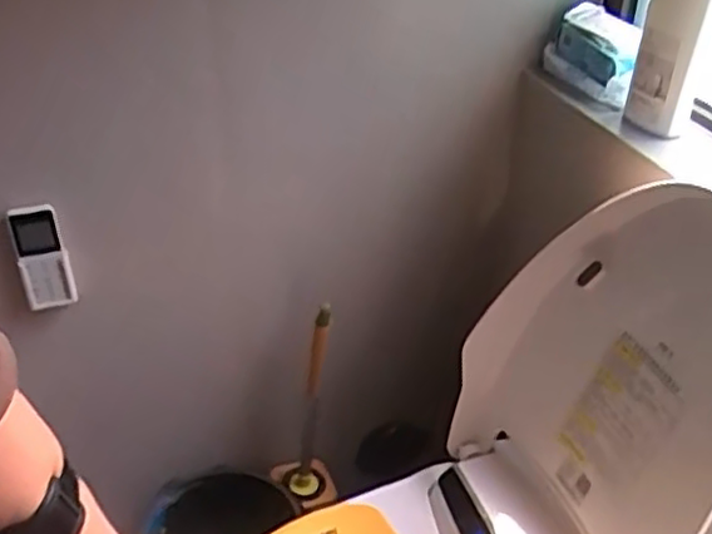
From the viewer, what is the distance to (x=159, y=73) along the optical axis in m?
0.955

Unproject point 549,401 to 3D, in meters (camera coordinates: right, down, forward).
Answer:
(0.247, 0.172, 1.015)

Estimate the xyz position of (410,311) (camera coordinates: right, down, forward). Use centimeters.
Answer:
(10.0, 8.1, 146.2)

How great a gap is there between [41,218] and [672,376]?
765mm

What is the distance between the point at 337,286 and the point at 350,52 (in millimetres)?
517

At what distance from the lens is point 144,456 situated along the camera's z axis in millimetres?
1353

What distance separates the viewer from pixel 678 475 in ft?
2.755

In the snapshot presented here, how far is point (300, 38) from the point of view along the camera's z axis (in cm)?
113.0

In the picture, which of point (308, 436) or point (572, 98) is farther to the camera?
point (308, 436)

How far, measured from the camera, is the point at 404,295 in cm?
147.6

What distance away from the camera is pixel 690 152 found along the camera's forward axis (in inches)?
36.24

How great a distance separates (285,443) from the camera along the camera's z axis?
140.0 cm

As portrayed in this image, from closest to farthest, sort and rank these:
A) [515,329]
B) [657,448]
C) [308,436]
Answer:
1. [657,448]
2. [515,329]
3. [308,436]

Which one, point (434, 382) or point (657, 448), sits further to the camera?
point (434, 382)

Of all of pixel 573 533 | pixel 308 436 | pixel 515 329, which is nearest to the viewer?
pixel 573 533

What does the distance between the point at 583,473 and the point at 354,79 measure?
0.632 meters

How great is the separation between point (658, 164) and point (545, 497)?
432 mm

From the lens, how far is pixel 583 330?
3.185 ft

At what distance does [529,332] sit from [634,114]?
0.302m

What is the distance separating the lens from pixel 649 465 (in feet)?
2.872

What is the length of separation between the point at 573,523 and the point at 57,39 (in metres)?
0.840

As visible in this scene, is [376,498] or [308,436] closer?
[376,498]

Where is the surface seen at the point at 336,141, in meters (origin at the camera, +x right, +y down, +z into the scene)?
(-0.030, -0.196, 1.250)
